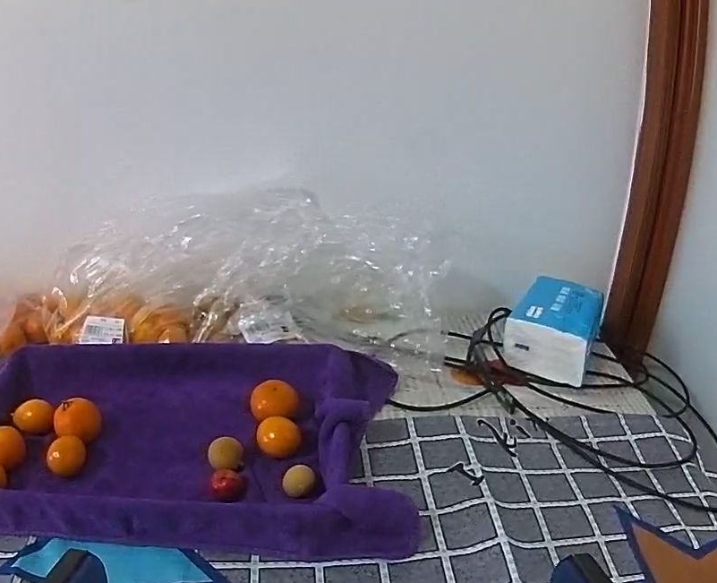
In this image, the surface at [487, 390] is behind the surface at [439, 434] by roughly seven centimetres.
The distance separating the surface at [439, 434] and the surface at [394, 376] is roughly eight centimetres.
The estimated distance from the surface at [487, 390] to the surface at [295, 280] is twenty-two centimetres.
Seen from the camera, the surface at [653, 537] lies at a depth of thirty-five centimetres.
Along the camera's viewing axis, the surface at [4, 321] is fifty-two centimetres out.
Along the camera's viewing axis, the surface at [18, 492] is thirty-two centimetres out.
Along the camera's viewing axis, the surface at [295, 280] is fifty-eight centimetres out.
